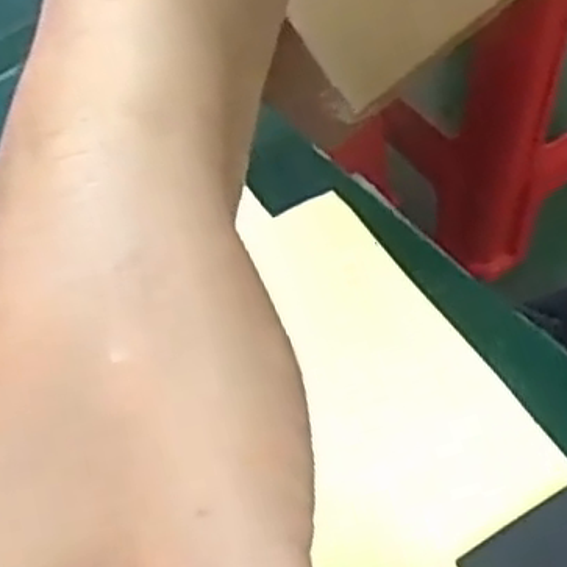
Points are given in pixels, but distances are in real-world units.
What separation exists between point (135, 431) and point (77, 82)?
5.7 cm

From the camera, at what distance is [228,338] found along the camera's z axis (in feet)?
0.48

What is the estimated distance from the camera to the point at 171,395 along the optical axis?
0.469 feet

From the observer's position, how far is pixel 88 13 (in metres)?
0.17

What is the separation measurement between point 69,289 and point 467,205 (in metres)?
1.13

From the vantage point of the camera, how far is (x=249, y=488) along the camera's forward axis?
5.77 inches

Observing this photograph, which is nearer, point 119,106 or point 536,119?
point 119,106

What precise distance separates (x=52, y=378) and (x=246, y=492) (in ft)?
0.10

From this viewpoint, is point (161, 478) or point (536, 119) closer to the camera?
point (161, 478)

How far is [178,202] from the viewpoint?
0.15 m

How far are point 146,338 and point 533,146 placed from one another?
1.13 m

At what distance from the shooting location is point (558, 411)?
1.145ft

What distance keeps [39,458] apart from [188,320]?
0.03 meters

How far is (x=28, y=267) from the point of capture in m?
0.15

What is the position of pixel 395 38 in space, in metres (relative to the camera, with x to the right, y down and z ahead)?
(0.054, -0.119, 0.476)

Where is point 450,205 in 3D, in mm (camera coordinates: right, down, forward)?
(206, -97, 1229)

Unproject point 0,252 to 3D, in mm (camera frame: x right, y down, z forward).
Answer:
(-43, -5, 152)

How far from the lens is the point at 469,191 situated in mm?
1226

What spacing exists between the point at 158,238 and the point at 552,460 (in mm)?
227

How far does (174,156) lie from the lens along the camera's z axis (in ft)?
0.50
